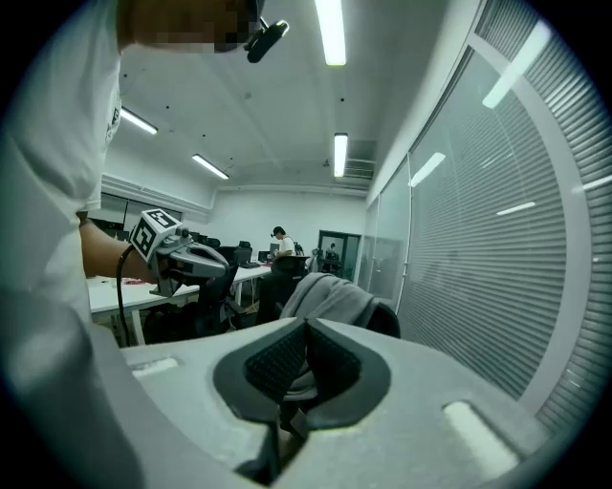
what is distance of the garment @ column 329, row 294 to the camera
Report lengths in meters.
0.314 meters

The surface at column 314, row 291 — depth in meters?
0.335 meters

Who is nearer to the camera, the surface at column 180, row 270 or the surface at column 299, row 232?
the surface at column 180, row 270

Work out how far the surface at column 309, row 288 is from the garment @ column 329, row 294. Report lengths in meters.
0.056 meters

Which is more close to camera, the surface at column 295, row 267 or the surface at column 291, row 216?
the surface at column 295, row 267

